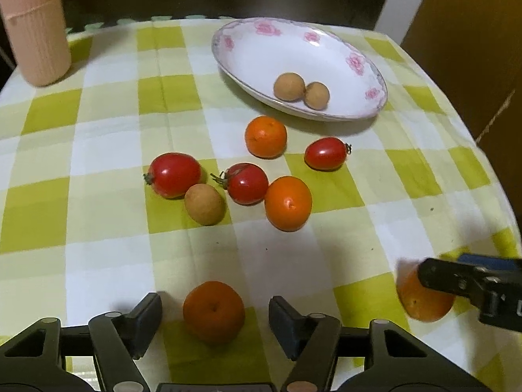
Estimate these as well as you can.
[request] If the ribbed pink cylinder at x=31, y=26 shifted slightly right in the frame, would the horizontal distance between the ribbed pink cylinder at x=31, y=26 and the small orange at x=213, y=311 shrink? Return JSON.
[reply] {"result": "yes"}
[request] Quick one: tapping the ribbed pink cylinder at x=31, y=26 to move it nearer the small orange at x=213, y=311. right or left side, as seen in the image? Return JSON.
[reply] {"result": "left"}
